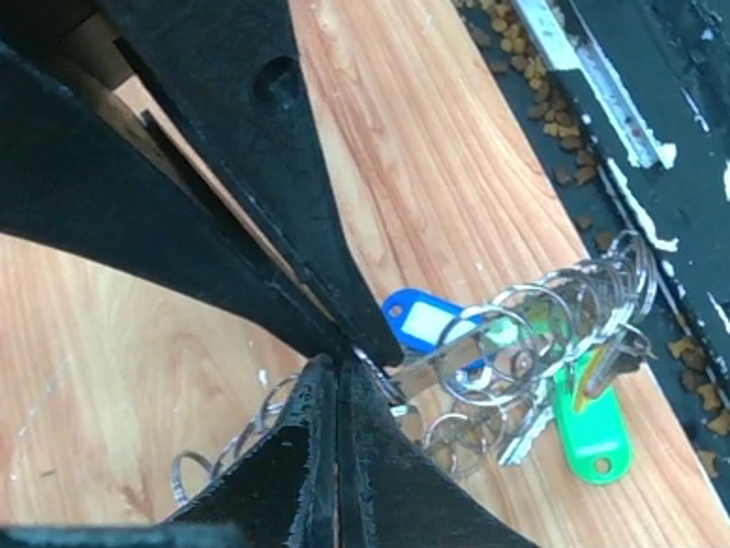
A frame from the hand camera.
Measured in 3D, the distance from the spot at [700, 139] to the green key tag seen at [597, 438] is 12.4 cm.
The camera is separated from the spot at [51, 68] by 8.5 cm.
From the camera's viewpoint, the closer of the green key tag seen at [597, 438] and the spot at [488, 64] is the green key tag seen at [597, 438].
Relative to the camera, the spot at [687, 190] sits at a depth of 31.2 cm.
